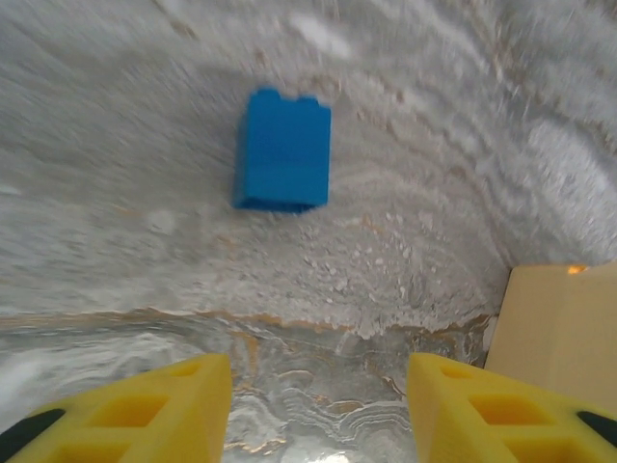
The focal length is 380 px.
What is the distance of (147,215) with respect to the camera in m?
0.151

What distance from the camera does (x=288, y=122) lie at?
140 mm

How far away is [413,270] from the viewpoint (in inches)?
7.49

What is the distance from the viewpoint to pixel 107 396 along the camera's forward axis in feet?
0.226

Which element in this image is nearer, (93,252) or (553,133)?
(93,252)

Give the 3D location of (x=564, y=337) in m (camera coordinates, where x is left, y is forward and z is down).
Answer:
(-0.110, 0.164, 0.046)

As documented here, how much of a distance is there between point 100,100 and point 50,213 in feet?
0.157

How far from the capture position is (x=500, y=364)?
19.3cm

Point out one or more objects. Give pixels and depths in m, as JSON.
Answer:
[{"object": "small blue block", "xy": [282, 149], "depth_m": 0.138}]

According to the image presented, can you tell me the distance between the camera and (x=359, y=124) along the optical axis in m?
0.185

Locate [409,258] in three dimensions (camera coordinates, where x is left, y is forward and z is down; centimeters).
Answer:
(-4.8, 19.0, 1.3)

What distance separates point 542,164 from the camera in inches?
8.87

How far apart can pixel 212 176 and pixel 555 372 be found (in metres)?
0.171

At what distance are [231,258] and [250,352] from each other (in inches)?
1.61

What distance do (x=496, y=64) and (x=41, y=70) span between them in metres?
0.227

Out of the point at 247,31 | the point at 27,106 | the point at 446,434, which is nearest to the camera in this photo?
the point at 446,434

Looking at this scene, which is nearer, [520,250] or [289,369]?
[289,369]

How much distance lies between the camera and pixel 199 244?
0.157m
